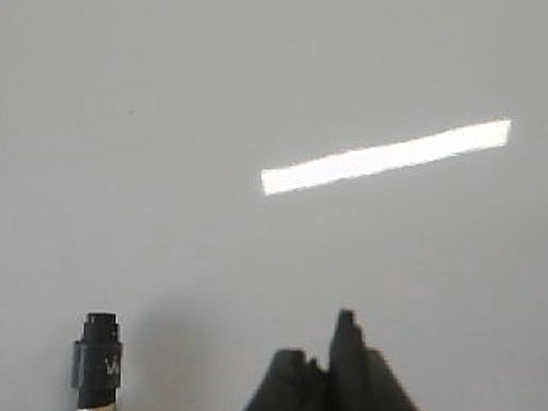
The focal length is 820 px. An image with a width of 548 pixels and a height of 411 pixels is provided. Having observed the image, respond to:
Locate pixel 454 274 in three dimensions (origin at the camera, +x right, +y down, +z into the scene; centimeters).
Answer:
(9.3, 3.5, 41.7)

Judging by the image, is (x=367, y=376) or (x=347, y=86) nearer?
(x=367, y=376)

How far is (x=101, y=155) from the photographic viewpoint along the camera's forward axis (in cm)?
41.0

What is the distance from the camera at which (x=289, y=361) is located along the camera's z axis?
12.2 cm

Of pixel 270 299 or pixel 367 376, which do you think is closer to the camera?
pixel 367 376

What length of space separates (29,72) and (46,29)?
0.90 inches

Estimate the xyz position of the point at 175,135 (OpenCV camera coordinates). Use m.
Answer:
(-0.049, -0.035, 0.413)

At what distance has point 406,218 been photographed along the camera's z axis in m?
0.418

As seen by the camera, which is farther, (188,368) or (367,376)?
(188,368)

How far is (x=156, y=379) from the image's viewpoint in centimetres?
40.6

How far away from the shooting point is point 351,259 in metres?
0.415

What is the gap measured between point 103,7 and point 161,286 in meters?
0.140

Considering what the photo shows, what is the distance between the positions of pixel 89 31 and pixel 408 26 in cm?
16.0

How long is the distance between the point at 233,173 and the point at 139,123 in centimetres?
5.2

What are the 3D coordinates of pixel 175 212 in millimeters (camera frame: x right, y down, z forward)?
(-49, 3, 411)

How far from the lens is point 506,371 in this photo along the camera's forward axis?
41.6 centimetres

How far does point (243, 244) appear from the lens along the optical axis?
1.351 feet

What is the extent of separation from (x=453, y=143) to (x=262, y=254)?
114mm

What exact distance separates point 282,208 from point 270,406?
12.15 inches

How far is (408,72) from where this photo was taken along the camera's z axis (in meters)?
0.422

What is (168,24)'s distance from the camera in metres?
0.416
